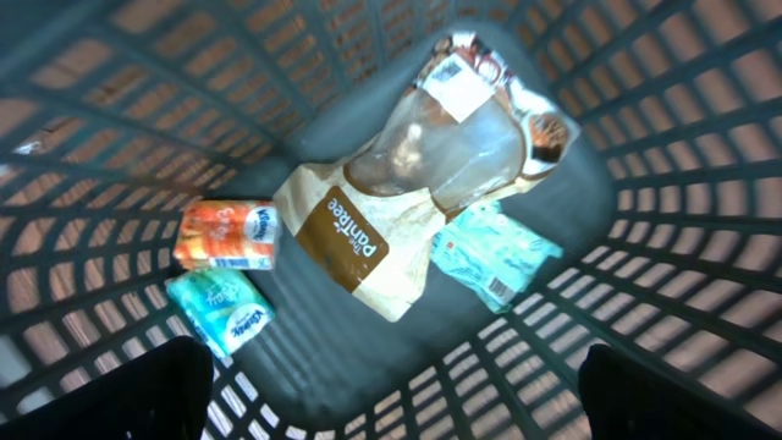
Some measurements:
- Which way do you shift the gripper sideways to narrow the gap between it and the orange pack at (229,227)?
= left
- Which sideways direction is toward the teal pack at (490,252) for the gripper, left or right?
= right
